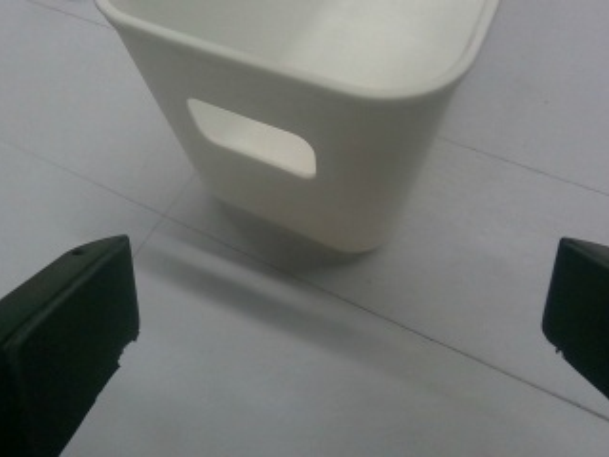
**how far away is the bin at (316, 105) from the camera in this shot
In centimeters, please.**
9.1 cm

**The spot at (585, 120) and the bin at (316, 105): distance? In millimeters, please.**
177 mm

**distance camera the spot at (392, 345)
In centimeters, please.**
15.6 cm

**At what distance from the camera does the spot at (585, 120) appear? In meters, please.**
0.202 m

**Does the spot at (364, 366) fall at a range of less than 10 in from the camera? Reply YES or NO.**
YES

